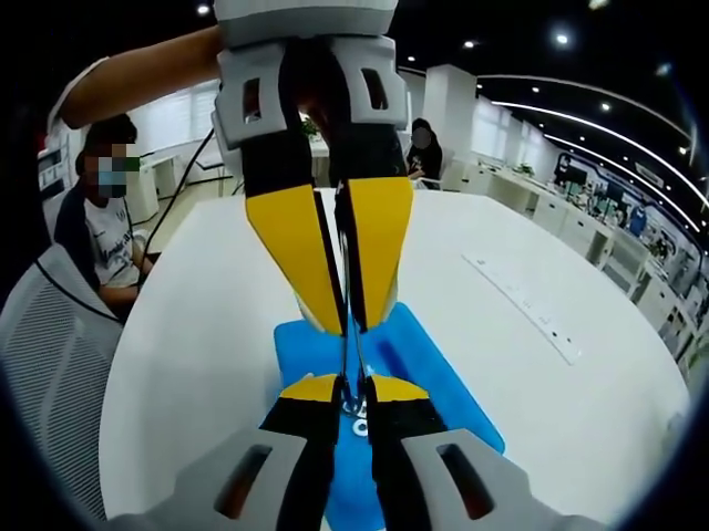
What depth does the camera see pixel <236, 121> at in cm? Digits only. 6.0
how far away is pixel <259, 274> from the camera in this shot
(Unit: cm) Digits only. 31.6
Is distance camera to pixel <260, 205> smaller than 10 centimetres? Write 1 for yes and 0 for no. 1
How far off is pixel <386, 111> from whoever took this picture in cm? Digits only. 7.0
Tell me how far into the scene pixel <460, 215> sits, measured from the camera. (Unit: cm) Digits only. 63.0
